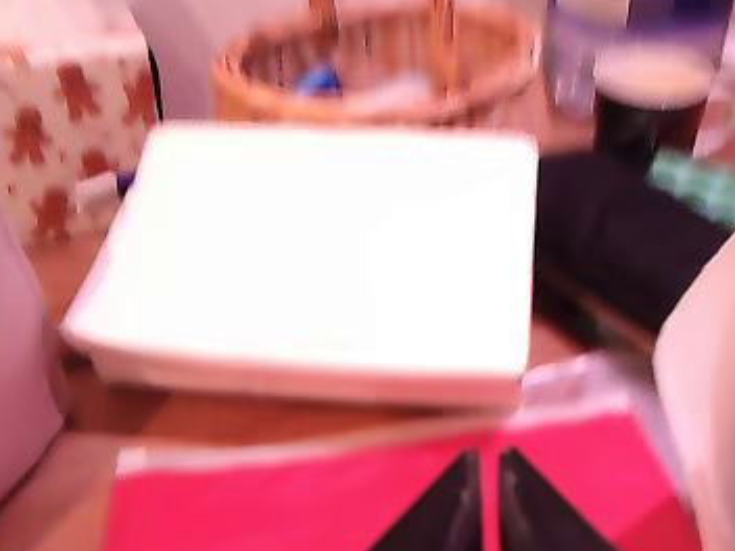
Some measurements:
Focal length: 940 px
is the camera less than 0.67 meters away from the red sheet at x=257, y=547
Yes
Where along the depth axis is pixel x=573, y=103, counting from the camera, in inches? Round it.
31 inches.
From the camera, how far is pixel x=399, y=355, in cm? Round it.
Its depth is about 44 centimeters.
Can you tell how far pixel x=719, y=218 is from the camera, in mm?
Pixel x=719, y=218 sits about 558 millimeters away.
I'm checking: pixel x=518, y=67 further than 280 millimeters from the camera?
Yes
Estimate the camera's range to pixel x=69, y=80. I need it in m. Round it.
About 0.58 meters.
